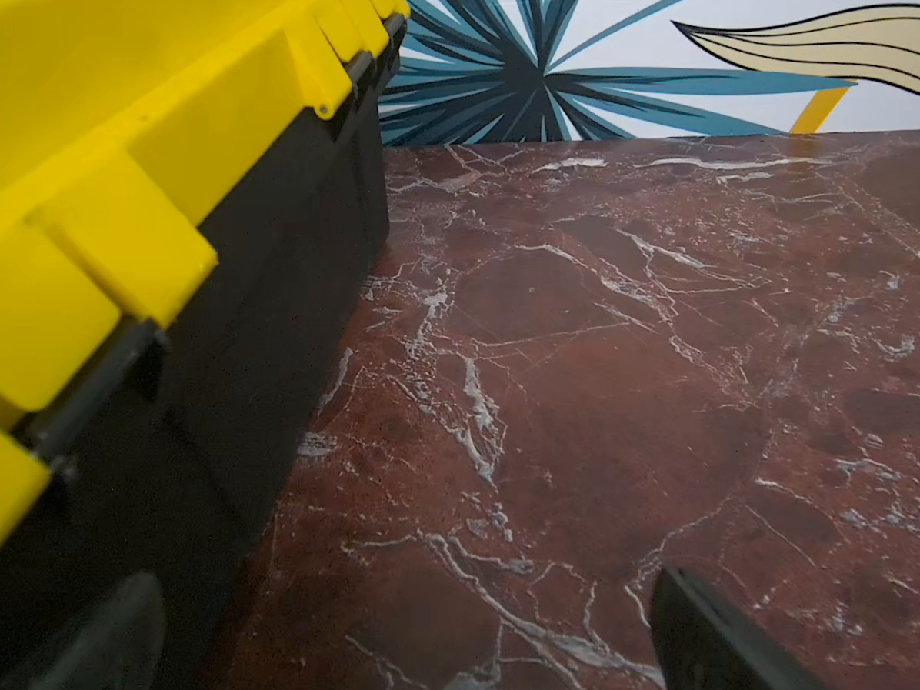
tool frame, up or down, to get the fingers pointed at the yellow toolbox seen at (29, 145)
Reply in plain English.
In the gripper's own frame, the vertical direction toward the yellow toolbox seen at (29, 145) is up.
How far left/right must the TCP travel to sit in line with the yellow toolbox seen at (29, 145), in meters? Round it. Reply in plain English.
Measured sideways from the fingers, the position of the yellow toolbox seen at (29, 145) is 0.07 meters to the left.
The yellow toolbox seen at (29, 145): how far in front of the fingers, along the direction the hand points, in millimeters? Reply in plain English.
In the gripper's forward direction, the gap from the tips to the yellow toolbox seen at (29, 145) measures 35 millimeters.
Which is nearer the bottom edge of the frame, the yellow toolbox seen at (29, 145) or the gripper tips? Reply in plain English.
The gripper tips are closer to the bottom edge than the yellow toolbox seen at (29, 145).
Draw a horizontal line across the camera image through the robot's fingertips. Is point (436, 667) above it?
No.
